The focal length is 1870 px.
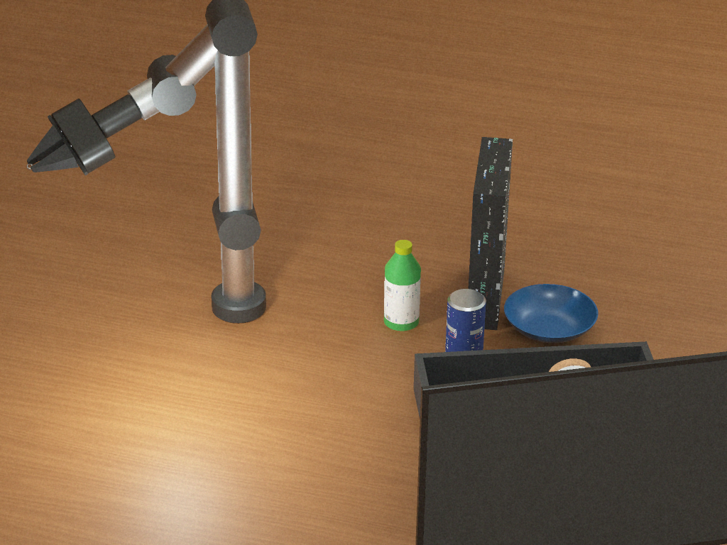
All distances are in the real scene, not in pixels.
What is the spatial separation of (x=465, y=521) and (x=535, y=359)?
2.042 ft

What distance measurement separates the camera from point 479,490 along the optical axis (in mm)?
2581

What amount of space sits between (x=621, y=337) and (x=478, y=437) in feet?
2.850

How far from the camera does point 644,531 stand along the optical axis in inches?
105.84

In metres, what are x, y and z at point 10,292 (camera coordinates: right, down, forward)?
(-0.648, 0.036, 3.430)

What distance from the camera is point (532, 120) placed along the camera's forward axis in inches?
157.03

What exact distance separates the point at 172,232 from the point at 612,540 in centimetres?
126.0

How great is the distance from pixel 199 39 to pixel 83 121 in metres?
0.244

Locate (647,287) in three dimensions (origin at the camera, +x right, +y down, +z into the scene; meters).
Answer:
(0.527, 0.028, 3.465)

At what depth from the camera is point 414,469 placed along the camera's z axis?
3023 millimetres

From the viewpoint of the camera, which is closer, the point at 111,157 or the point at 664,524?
the point at 664,524

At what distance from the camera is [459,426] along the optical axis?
251.0cm

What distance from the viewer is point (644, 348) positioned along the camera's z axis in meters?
3.178

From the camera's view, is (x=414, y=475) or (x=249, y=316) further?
(x=249, y=316)

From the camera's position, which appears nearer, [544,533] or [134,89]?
[544,533]

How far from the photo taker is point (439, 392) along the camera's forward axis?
2.470 m

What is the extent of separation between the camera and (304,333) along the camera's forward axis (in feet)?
10.930
